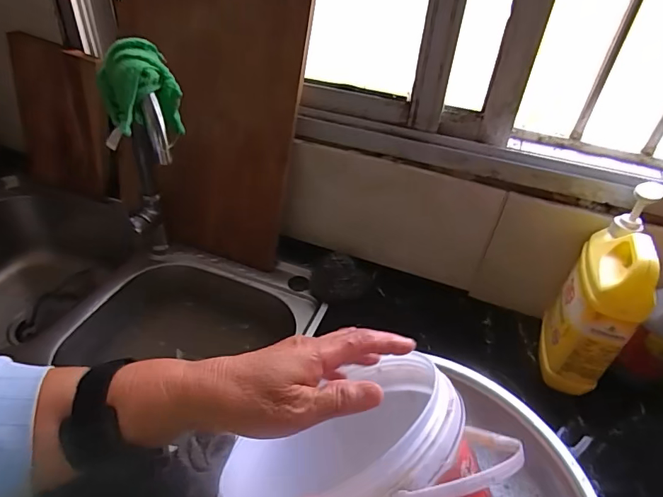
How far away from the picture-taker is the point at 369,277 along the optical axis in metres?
0.809

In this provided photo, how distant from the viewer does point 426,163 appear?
0.698 meters

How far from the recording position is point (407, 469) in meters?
0.282

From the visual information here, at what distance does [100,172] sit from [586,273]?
871mm

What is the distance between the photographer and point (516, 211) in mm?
681

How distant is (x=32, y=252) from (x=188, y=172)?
477mm

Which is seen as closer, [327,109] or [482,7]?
[327,109]

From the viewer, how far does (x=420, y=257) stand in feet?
2.605

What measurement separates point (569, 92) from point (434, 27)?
36.9cm

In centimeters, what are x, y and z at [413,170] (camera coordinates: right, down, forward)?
(12.6, -12.1, 70.0)

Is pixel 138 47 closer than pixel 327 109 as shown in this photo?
Yes

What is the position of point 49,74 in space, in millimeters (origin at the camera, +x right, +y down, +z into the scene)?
(-507, -313, 813)

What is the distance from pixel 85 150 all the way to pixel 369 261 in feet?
1.958

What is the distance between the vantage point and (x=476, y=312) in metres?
0.769

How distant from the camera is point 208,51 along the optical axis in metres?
0.691

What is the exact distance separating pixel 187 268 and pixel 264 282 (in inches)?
5.70

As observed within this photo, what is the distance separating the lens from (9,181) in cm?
93.7

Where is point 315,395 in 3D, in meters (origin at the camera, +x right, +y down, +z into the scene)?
(-0.010, 0.091, 0.280)

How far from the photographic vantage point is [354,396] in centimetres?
28.6

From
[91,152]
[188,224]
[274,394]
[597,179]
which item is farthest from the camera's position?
[91,152]

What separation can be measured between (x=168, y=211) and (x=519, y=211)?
0.574 metres

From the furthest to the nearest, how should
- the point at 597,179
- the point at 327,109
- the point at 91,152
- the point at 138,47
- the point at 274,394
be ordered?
the point at 91,152
the point at 327,109
the point at 597,179
the point at 138,47
the point at 274,394

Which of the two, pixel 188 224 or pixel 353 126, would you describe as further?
pixel 188 224
